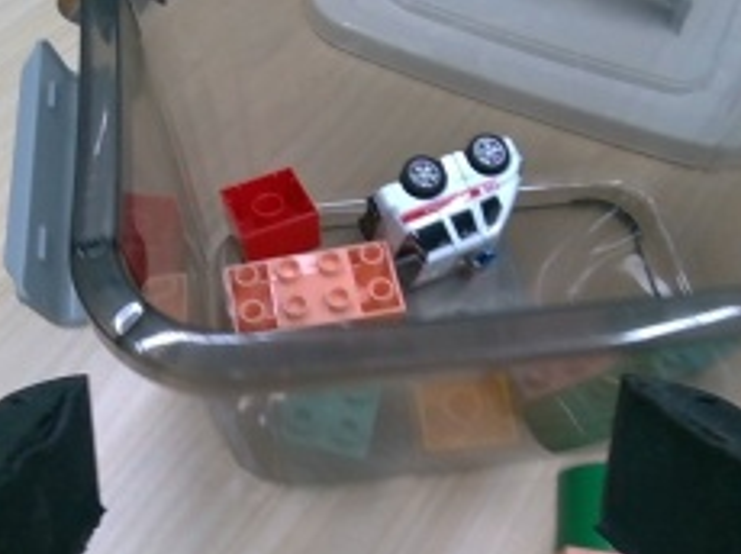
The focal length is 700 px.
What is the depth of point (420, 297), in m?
0.286
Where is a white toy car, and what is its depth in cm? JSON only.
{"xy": [436, 214], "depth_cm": 26.0}
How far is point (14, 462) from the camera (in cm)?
7.3
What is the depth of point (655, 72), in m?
0.332
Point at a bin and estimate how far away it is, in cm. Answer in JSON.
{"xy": [713, 262], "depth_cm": 29.7}
